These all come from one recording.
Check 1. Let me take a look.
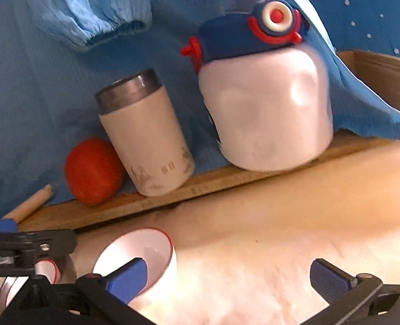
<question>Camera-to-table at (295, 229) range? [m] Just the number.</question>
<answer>0.227</answer>
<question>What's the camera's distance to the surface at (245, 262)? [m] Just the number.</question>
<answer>0.216</answer>
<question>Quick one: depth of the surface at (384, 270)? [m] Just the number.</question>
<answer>0.152</answer>
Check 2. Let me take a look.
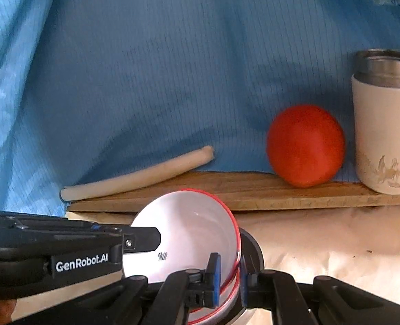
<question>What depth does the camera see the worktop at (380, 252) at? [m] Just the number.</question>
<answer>0.182</answer>
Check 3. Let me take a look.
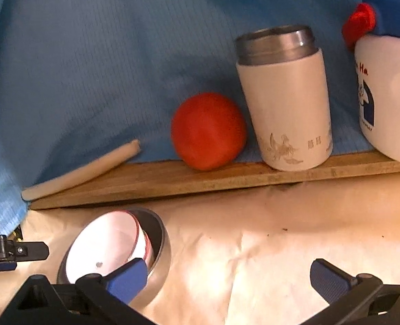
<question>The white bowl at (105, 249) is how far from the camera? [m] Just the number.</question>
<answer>0.236</answer>
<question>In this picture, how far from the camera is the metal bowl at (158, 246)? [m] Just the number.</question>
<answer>0.205</answer>
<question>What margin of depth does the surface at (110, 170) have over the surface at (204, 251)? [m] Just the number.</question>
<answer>0.082</answer>
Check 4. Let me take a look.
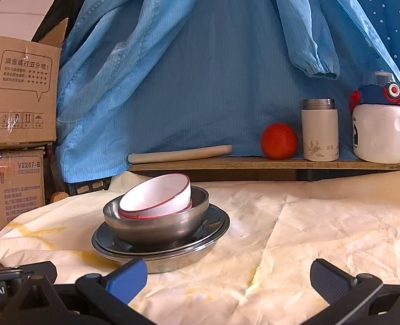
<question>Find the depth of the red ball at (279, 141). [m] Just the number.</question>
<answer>0.437</answer>
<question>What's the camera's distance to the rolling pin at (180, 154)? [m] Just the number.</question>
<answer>0.544</answer>
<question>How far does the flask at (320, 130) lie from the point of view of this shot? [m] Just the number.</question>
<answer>0.390</answer>
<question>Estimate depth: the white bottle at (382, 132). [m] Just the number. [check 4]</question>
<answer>0.327</answer>
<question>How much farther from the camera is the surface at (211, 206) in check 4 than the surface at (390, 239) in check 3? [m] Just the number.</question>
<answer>0.164</answer>
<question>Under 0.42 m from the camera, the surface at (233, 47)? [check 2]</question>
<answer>yes</answer>
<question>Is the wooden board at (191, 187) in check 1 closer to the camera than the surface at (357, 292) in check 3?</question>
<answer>no</answer>
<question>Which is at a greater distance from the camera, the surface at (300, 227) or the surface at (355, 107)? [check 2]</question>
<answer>surface at (300, 227)</answer>
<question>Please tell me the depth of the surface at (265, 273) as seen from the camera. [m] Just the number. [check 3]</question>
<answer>0.195</answer>
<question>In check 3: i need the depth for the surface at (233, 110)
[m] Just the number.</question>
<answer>0.217</answer>
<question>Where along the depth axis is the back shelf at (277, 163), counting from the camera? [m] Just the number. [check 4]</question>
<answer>0.437</answer>
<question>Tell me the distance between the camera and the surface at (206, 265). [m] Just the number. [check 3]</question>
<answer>0.224</answer>
